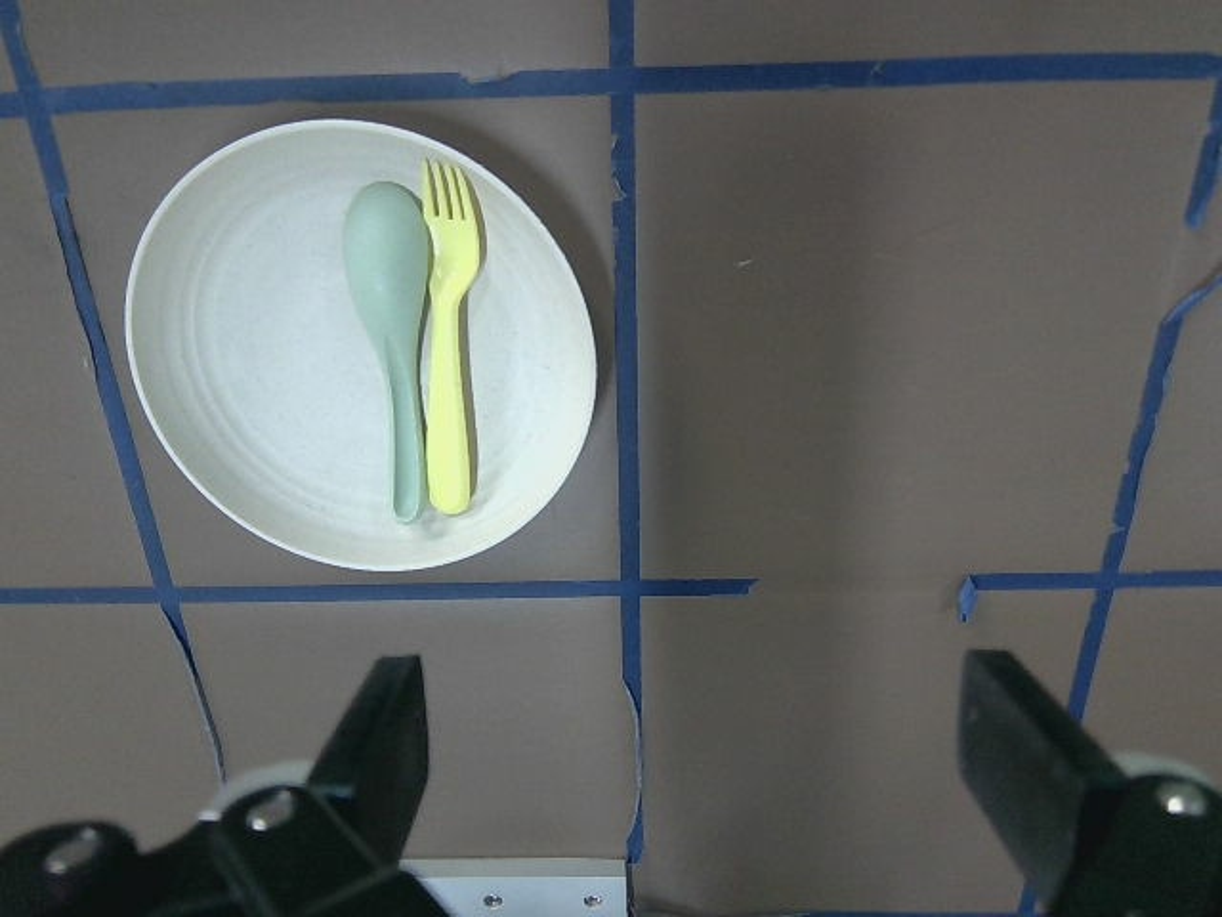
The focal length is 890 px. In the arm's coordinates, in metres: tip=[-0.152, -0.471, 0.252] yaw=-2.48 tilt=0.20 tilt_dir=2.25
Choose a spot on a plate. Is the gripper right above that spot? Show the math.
Plate: pixel (251, 362)
Spot straight below the gripper: (661, 311)
Offset right in the picture ≈ -0.183 m
Offset up in the picture ≈ -0.017 m
Picture right, in the arm's axes = (cos(yaw), sin(yaw)) = (cos(-2.48), sin(-2.48)) = (-0.789, -0.614)
Picture up, in the arm's axes = (-sin(yaw), cos(yaw)) = (0.614, -0.789)
Move = offset right × picture right + offset up × picture up = -0.183 × (-0.789, -0.614) + (-0.017) × (0.614, -0.789) = (0.134, 0.126) m
Goal = tip + move = (-0.152, -0.471) + (0.134, 0.126) = (-0.018, -0.345) m
Distance to move = √(0.134² + 0.126²) = 0.184 m
Lined up (within 0.02 m)? 0.184 ≥ 0.02, so no
